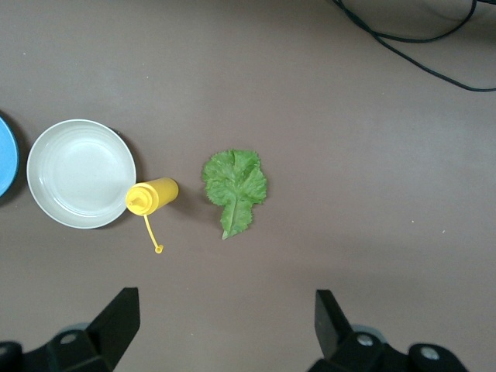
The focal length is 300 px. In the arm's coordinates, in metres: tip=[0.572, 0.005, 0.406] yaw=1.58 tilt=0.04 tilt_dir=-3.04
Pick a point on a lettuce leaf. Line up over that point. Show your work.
Lettuce leaf: at (235, 180)
Where the gripper would land: (242, 202)
Gap right in the picture ≈ -0.014 m
Gap up in the picture ≈ 0.042 m
Picture right, in the arm's axes = (cos(yaw), sin(yaw)) = (cos(1.58), sin(1.58)) = (-0.009, 1.000)
Picture up, in the arm's axes = (-sin(yaw), cos(yaw)) = (-1.000, -0.009)
Move = gap right · picture right + gap up · picture up = -0.014 · (-0.009, 1.000) + 0.042 · (-1.000, -0.009) = (-0.042, -0.014) m
Goal = tip + move = (0.572, 0.005) + (-0.042, -0.014) = (0.530, -0.009) m
Distance to move = √((-0.042)² + (-0.014)²) = 0.044 m
Lined up to begin with (within 0.02 m)? 0.044 ≥ 0.02, so no
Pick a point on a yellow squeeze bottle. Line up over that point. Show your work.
Yellow squeeze bottle: at (147, 197)
Where the gripper would land: (242, 202)
Gap right in the picture ≈ -0.132 m
Gap up in the picture ≈ 0.027 m
Picture right, in the arm's axes = (cos(yaw), sin(yaw)) = (cos(1.58), sin(1.58)) = (-0.009, 1.000)
Picture up, in the arm's axes = (-sin(yaw), cos(yaw)) = (-1.000, -0.009)
Move = gap right · picture right + gap up · picture up = -0.132 · (-0.009, 1.000) + 0.027 · (-1.000, -0.009) = (-0.026, -0.132) m
Goal = tip + move = (0.572, 0.005) + (-0.026, -0.132) = (0.546, -0.127) m
Distance to move = √((-0.026)² + (-0.132)²) = 0.135 m
Lined up to begin with (within 0.02 m)? 0.135 ≥ 0.02, so no
